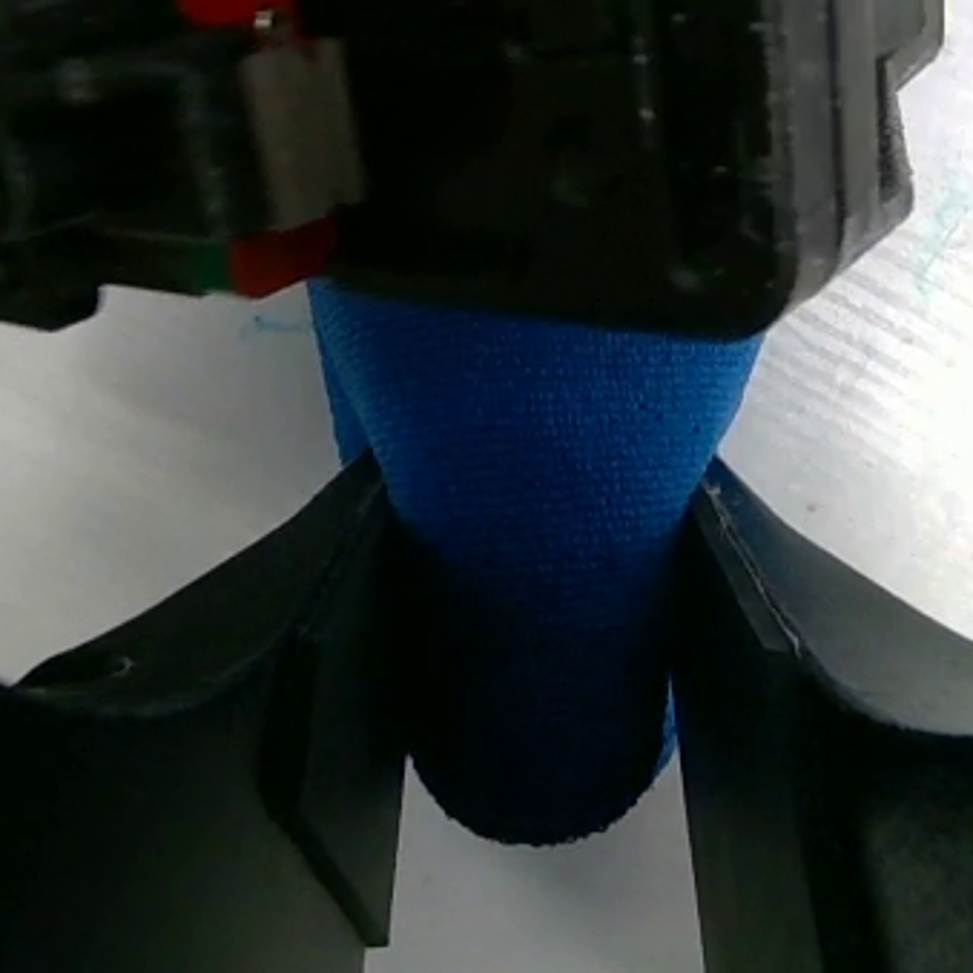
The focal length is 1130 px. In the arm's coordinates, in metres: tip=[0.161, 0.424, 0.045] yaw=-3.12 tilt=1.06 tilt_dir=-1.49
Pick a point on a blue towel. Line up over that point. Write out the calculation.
Blue towel: at (546, 452)
Spot straight below the gripper: (543, 463)
Gap right in the picture ≈ 0.005 m
Gap up in the picture ≈ -0.001 m
Picture right, in the arm's axes = (cos(yaw), sin(yaw)) = (cos(-3.12), sin(-3.12)) = (-1.000, -0.022)
Picture up, in the arm's axes = (-sin(yaw), cos(yaw)) = (0.022, -1.000)
Move = gap right × picture right + gap up × picture up = 0.005 × (-1.000, -0.022) + (-0.001) × (0.022, -1.000) = (-0.005, 0.001) m
New position = tip + move = (0.161, 0.424) + (-0.005, 0.001) = (0.156, 0.425) m
Distance to move = √((-0.005)² + 0.001²) = 0.005 m
Lined up before moving (within 0.02 m)? 0.005 < 0.02, so yes
